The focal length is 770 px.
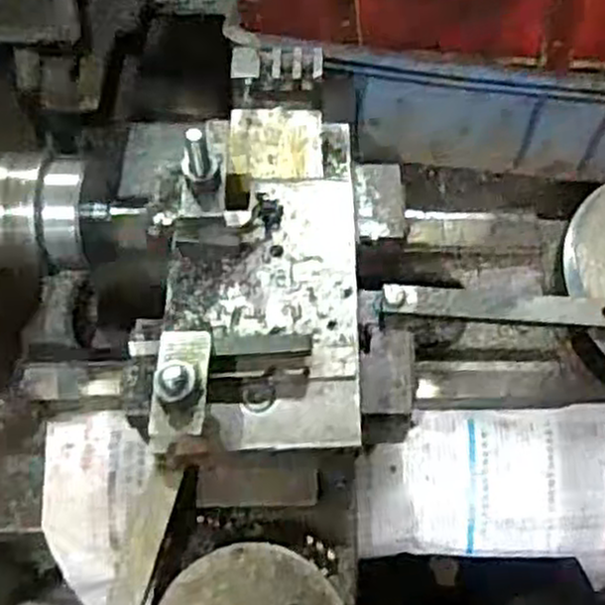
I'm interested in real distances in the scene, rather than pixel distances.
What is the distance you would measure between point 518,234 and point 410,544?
0.808ft

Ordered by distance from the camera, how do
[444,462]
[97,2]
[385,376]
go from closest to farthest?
[385,376], [444,462], [97,2]

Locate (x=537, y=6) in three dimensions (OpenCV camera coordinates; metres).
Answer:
(0.183, -0.231, 0.566)

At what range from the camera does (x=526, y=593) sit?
590mm

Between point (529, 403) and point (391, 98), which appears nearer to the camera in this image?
point (529, 403)

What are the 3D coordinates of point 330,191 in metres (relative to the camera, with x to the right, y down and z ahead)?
(0.019, -0.072, 0.493)

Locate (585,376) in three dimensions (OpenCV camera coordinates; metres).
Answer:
(0.198, 0.051, 0.525)

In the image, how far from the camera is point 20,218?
42.6cm

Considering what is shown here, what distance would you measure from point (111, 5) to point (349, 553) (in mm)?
511

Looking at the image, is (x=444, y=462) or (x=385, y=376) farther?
(x=444, y=462)

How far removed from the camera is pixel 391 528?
0.583m

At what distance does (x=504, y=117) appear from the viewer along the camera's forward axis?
0.687 metres

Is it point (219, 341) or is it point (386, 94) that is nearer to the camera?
point (219, 341)

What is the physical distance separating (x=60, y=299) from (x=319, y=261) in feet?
0.675

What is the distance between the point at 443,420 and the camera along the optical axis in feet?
1.926

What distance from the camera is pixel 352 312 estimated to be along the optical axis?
0.454m

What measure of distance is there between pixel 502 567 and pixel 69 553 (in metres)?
0.327

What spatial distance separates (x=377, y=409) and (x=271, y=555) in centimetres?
11.6

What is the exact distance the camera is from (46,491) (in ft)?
1.988

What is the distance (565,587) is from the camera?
57.8 centimetres

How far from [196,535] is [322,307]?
146 mm

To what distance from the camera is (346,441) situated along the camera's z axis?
421 millimetres

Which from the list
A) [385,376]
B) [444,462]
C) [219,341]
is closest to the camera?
[219,341]
